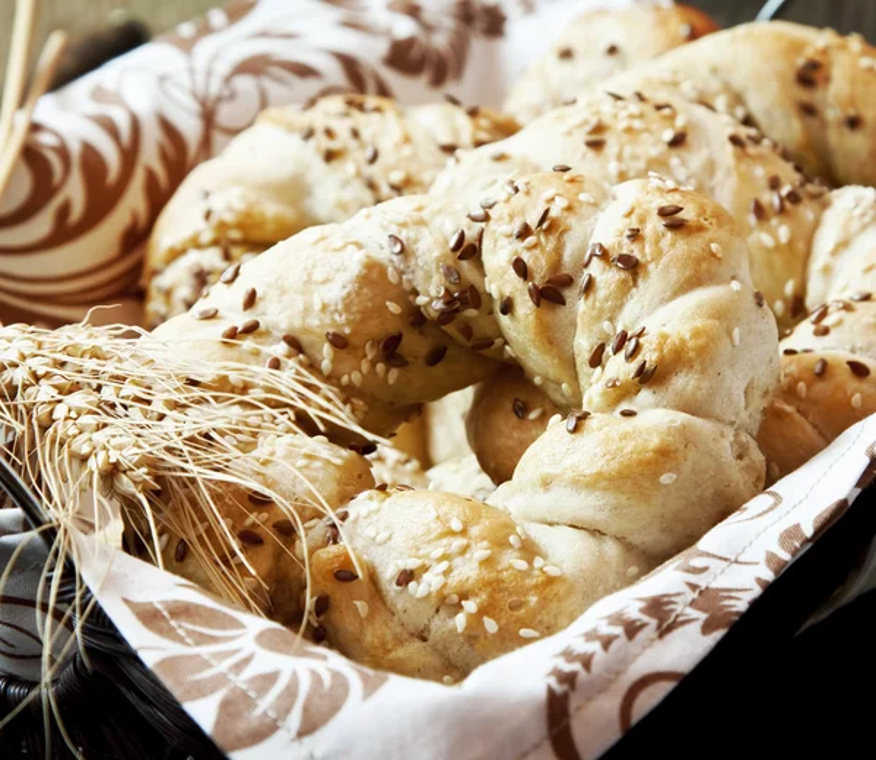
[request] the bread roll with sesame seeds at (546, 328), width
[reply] About 0.095 m
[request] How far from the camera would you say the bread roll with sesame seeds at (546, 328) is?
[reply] About 0.332 m
